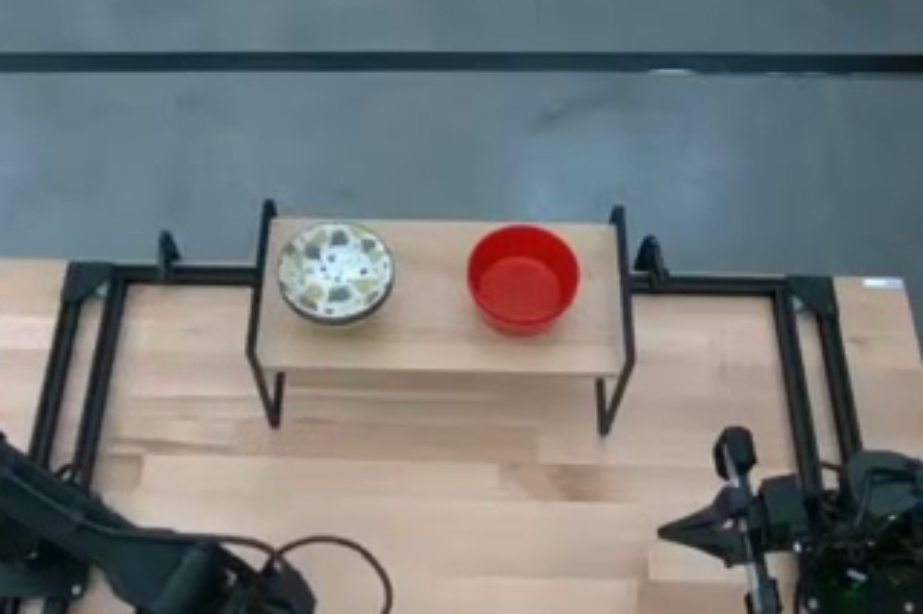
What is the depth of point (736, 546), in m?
0.859
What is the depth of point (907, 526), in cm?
83.4
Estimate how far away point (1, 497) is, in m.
0.661
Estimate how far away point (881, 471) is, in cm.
79.7
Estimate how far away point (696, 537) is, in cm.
88.2
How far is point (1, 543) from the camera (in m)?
0.895
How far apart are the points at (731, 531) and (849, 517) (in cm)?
10.3
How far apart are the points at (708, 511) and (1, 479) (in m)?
0.622
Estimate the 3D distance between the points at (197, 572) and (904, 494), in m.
0.594
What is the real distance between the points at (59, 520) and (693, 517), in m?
0.570
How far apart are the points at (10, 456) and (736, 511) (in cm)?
64.3
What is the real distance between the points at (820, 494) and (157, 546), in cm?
60.6
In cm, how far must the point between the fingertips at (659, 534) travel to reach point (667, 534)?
1.0
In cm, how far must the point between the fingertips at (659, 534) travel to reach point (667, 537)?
1.0
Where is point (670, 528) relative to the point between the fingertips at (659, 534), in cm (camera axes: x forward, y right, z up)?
-0.7, 1.0, 0.6
